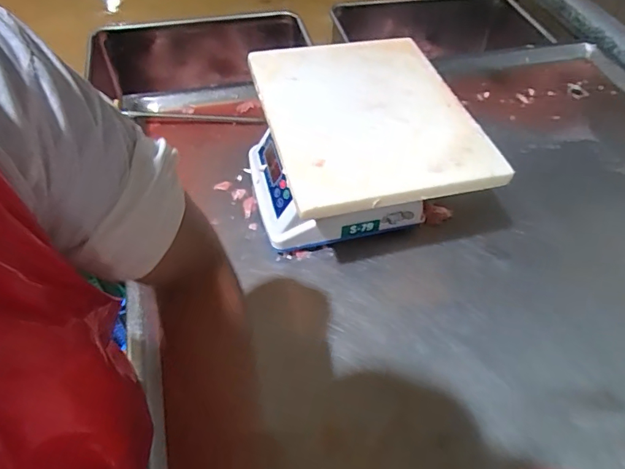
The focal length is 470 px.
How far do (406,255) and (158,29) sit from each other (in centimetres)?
130.1

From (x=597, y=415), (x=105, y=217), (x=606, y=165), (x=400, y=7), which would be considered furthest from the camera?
(x=400, y=7)

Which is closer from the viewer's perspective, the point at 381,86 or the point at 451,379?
the point at 451,379

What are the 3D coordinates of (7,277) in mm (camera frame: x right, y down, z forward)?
(-144, 20, 221)

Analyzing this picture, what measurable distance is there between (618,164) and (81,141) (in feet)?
3.331

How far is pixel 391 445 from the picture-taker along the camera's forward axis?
58.1 cm

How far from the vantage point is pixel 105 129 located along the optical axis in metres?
0.284

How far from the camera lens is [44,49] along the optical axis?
0.815 feet

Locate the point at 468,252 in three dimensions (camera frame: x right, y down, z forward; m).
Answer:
(0.257, 0.030, 0.772)

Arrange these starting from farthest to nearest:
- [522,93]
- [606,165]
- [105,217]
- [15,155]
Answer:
[522,93] > [606,165] > [105,217] > [15,155]

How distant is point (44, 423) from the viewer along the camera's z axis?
266mm

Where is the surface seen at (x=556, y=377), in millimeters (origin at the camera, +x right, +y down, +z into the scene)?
(336, 196, 644)

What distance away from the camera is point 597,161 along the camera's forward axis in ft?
3.089

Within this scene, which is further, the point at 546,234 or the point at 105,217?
the point at 546,234

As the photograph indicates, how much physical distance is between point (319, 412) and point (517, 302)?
0.347 m

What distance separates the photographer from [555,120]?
1.013 meters

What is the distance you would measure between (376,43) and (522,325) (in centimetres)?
52.9

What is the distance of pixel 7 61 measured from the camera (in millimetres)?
224

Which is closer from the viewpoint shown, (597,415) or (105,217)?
(105,217)

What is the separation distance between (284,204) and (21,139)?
0.509 m

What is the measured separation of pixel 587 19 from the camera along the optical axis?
5.221 ft

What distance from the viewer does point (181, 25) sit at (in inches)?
61.98

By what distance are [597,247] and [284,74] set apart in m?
0.592
